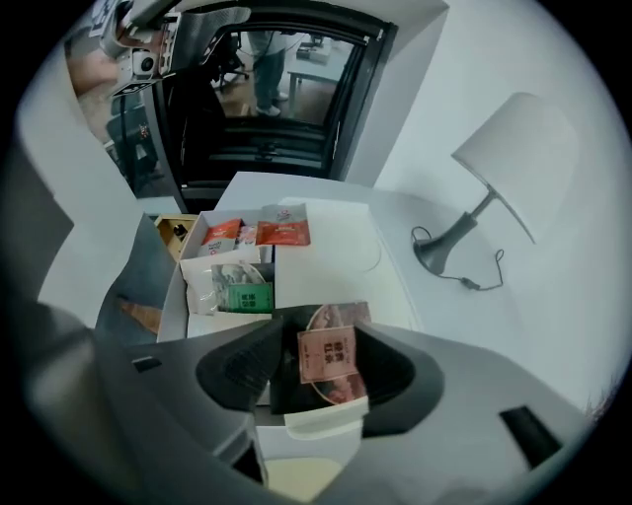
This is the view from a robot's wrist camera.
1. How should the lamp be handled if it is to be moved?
It should be held firmly by its stem or base, with care taken not to snag its cord.
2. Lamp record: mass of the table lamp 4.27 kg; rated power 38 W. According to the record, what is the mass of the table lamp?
4.27 kg
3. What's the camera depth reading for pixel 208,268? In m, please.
0.144 m.
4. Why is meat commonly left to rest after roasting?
Resting allows the juices to redistribute, so that less is lost when the meat is carved.
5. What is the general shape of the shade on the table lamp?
A tapered cylinder
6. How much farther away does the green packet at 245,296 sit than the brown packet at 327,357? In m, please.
0.048 m.
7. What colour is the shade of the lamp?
The shade of the lamp is white.
